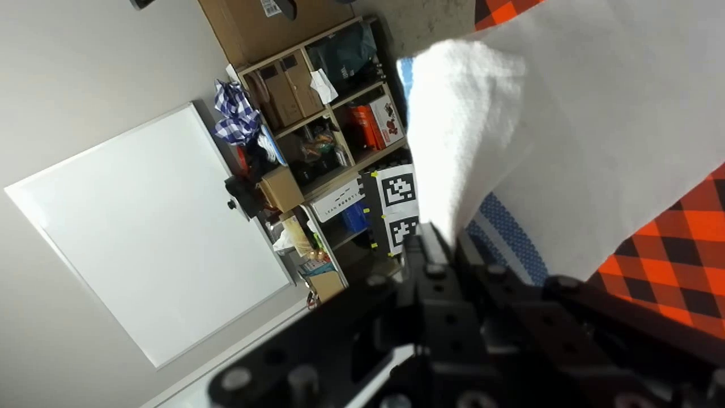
### Let me know the depth of the point at (342, 54). No need to be exact. Say it as you would aloud.
two hundred centimetres

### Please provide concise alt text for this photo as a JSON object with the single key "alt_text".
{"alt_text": "Tilted view from a gripper's camera of a cloth in its jaws, with a checked covering, cluttered shelves and a whiteboard nearby."}

### Camera-wise, the point at (386, 122) or pixel (566, 220), which is closer?
pixel (566, 220)

### The orange box at (365, 126) vs pixel (635, 103), which is nearer the lens?
pixel (635, 103)

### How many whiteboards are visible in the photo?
One whiteboard

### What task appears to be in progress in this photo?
The gripper appears to be lifting or folding a white cloth with blue stripes.

